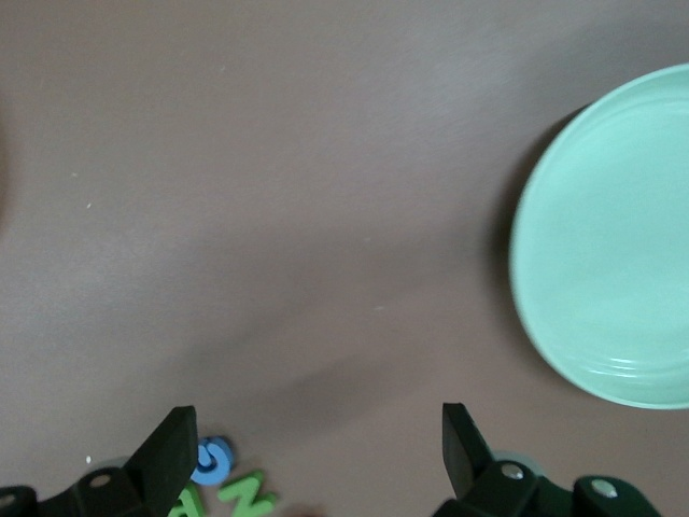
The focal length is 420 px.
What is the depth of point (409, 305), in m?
0.270
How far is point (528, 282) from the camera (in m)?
0.253
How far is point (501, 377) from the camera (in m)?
0.278
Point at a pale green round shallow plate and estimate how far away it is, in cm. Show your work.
Pixel: (599, 248)
Opposite edges: (599, 100), (599, 395)
Apparent span = 395 - 100 = 295 px
True span ~ 17.1 cm
Distance from the camera = focal length * true span / apparent span = 420 * 17.1 / 295 = 24.3 cm
